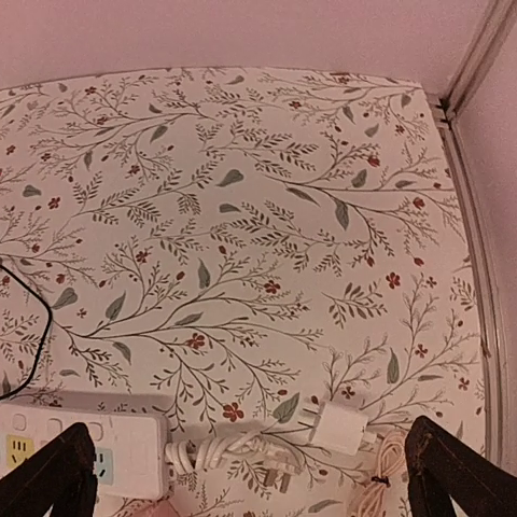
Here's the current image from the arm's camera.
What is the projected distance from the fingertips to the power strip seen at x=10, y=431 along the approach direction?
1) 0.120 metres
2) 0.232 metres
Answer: 1
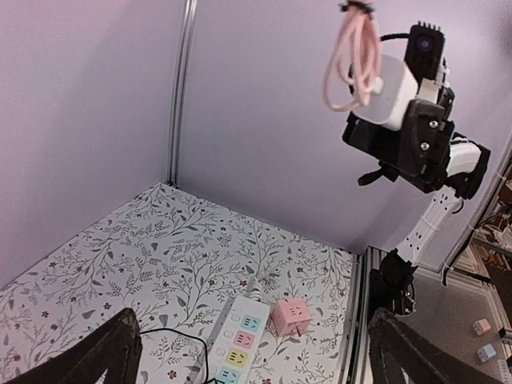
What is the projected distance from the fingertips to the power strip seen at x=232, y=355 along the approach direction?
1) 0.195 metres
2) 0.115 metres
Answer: 1
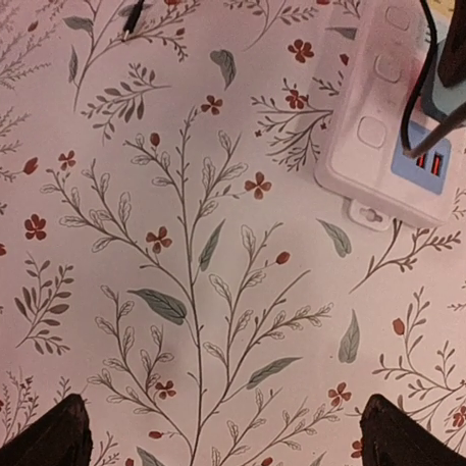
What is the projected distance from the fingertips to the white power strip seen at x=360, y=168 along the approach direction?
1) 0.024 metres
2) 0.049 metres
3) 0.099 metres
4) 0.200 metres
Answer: 3
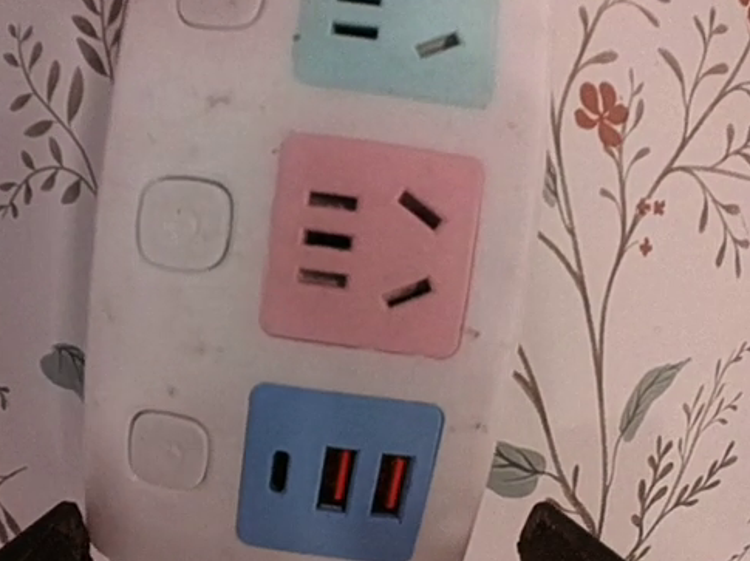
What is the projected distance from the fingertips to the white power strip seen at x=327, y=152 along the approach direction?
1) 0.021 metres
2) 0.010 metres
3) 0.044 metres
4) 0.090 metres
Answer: 1
